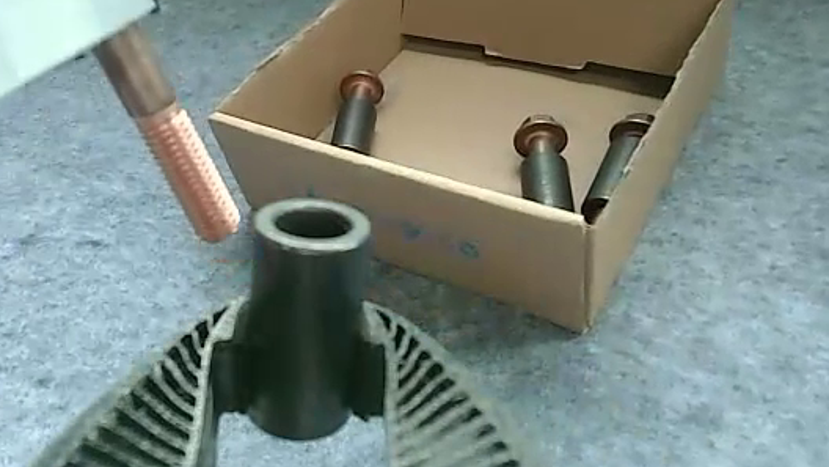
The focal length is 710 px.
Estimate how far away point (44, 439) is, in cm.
24.6
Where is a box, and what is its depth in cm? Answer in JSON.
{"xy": [481, 33], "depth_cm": 34.1}
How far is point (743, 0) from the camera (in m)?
0.34
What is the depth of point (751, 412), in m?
0.20
